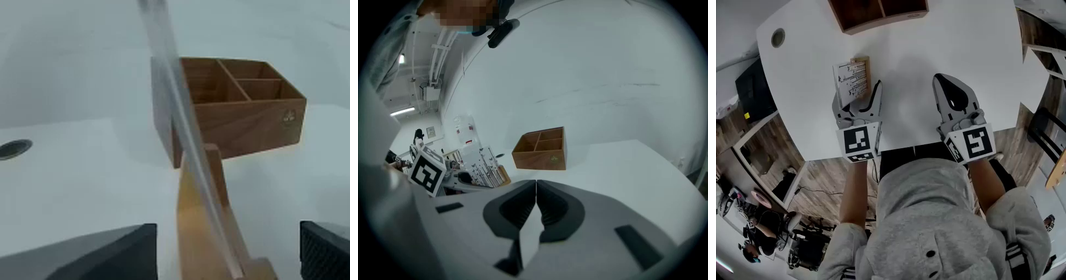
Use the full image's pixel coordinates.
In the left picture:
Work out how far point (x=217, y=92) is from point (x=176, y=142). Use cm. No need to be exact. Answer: 12 cm.
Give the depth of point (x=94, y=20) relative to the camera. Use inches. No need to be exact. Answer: 19 in.
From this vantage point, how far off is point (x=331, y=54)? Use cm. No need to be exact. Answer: 63 cm.
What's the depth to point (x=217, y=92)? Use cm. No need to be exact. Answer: 30 cm.
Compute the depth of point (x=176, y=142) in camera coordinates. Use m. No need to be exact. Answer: 0.22 m.
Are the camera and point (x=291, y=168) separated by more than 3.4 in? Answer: Yes.
